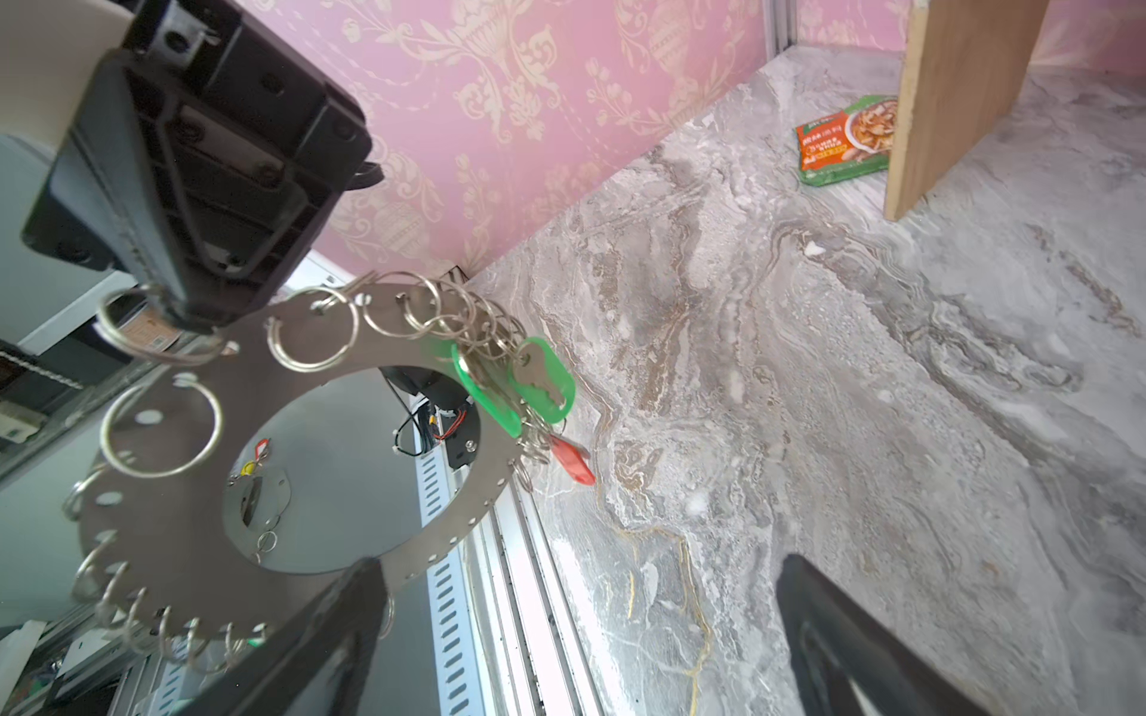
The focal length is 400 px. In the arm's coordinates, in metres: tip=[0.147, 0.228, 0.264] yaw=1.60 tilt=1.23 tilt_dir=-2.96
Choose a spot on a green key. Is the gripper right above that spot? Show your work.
Green key: pixel (539, 383)
Where the gripper would land: (723, 679)
Gap right in the picture ~ -0.015 m
Gap up in the picture ~ 0.061 m
Picture right, in the arm's axes = (cos(yaw), sin(yaw)) = (cos(1.60), sin(1.60)) = (-0.029, 1.000)
Picture up, in the arm's axes = (-sin(yaw), cos(yaw)) = (-1.000, -0.029)
Move = gap right * picture right + gap up * picture up = -0.015 * (-0.029, 1.000) + 0.061 * (-1.000, -0.029) = (-0.061, -0.017) m
Goal = tip + move = (0.147, 0.228) + (-0.061, -0.017) = (0.086, 0.211) m
Distance to move = sqrt((-0.061)**2 + (-0.017)**2) = 0.063 m
Lined up (within 0.02 m)? 0.063 >= 0.02, so no
